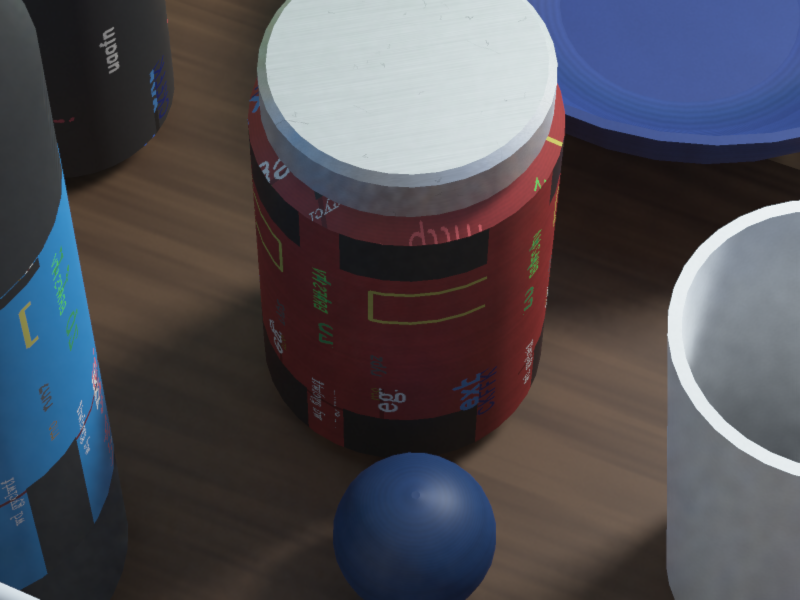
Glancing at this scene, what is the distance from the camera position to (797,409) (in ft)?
1.895

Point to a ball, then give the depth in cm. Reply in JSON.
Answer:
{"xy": [414, 530], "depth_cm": 55.6}

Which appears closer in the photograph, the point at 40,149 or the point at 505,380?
the point at 40,149

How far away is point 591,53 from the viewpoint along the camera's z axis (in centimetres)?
68.0

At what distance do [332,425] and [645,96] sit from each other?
0.473 feet

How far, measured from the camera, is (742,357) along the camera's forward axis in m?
0.558

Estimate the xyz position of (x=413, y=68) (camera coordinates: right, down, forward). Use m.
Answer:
(0.003, -0.051, 0.527)

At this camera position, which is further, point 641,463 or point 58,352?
point 641,463

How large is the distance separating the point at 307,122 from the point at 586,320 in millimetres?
143

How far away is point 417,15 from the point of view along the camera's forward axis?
0.535 m

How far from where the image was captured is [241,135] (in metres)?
0.668

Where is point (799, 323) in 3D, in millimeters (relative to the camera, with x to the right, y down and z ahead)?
(93, 5, 552)

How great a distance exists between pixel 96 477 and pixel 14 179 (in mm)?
124

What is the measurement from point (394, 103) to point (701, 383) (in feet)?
0.328

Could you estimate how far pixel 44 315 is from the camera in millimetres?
477

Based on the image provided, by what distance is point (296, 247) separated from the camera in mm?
543

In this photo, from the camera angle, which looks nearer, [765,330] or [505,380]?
[765,330]

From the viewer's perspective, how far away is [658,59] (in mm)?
679
